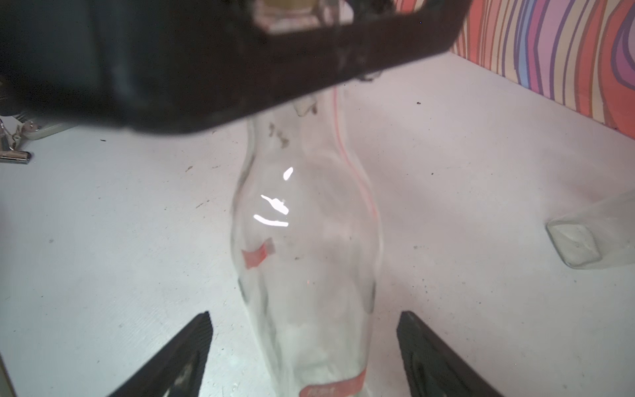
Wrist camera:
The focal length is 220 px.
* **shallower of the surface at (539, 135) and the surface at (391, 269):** the surface at (391, 269)
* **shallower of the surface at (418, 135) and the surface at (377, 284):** the surface at (377, 284)
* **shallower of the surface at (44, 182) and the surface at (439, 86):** the surface at (44, 182)
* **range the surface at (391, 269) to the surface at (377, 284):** 2.3cm
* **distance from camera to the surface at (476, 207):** 28.2cm
